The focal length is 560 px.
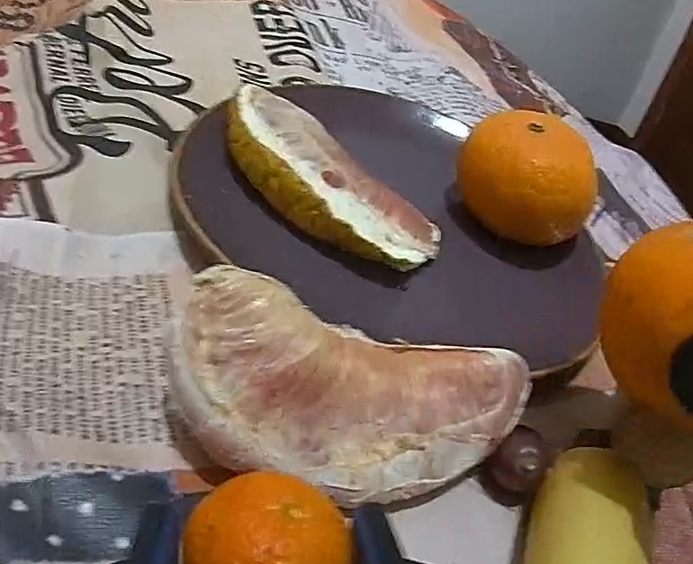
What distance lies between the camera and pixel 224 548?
0.095 meters

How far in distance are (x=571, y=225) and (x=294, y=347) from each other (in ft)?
0.521

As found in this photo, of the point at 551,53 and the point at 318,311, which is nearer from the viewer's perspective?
the point at 318,311

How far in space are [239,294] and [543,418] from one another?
0.378ft

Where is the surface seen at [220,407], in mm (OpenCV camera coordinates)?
(-28, 28, 121)

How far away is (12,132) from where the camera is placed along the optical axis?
0.756 ft

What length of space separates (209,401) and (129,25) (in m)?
0.349

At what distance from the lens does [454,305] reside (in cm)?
21.1

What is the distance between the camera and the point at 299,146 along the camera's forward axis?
22.0cm

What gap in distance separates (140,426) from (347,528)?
2.46 inches

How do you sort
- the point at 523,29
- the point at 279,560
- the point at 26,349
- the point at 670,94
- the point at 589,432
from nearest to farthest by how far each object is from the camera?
the point at 279,560 < the point at 26,349 < the point at 589,432 < the point at 523,29 < the point at 670,94

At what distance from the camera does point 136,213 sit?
197 mm

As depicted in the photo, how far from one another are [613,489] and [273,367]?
98 mm

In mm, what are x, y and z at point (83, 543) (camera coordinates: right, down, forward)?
(-58, 57, 102)

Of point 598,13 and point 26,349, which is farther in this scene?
point 598,13

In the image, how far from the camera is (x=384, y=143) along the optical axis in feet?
0.919

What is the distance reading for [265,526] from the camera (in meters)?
0.098

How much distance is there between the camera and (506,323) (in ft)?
0.691

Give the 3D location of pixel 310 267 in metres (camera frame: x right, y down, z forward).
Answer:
(-0.013, -0.005, 0.202)

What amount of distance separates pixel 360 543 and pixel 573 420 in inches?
4.52

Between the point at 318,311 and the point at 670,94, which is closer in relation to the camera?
the point at 318,311

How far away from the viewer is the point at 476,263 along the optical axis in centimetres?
23.8

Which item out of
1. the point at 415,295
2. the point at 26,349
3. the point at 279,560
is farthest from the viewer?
the point at 415,295
